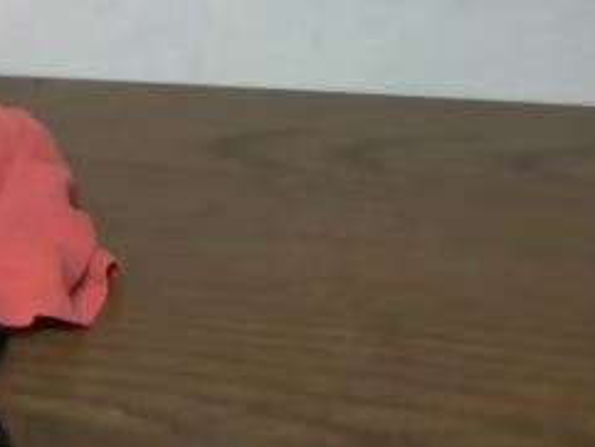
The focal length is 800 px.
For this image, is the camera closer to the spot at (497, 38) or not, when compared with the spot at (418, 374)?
no

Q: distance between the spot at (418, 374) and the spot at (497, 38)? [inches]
13.1 inches

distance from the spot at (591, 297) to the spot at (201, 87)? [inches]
13.1 inches

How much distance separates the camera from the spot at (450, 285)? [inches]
16.5 inches

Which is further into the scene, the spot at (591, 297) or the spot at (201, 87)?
the spot at (201, 87)

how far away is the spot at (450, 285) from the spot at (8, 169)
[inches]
9.5 inches

